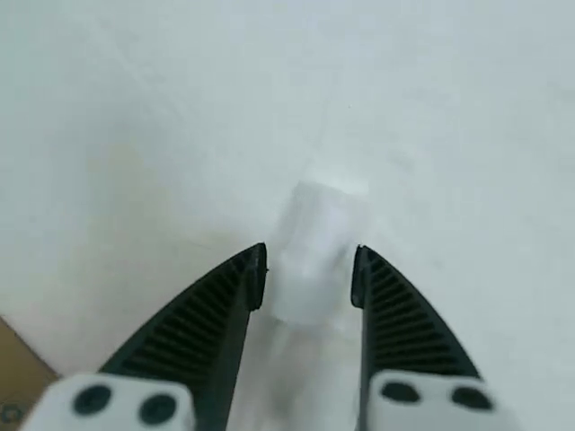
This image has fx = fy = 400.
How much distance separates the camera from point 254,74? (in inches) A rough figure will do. Point 254,74 lies at roughly 6 inches from the camera.
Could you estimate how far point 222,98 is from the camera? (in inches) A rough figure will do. The z-distance from the camera to point 222,98 is 6 inches.
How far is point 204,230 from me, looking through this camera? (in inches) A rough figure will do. In camera coordinates, point 204,230 has a depth of 7 inches.
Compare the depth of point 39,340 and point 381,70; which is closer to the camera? When point 39,340 and point 381,70 are compared by distance to the camera, the closer is point 381,70.
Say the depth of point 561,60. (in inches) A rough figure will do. Relative to the camera, point 561,60 sits at a depth of 5 inches.
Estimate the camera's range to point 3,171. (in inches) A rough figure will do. Measured from the camera, point 3,171 is 7 inches away.
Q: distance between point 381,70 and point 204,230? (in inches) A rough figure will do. Point 381,70 and point 204,230 sit about 4 inches from each other.
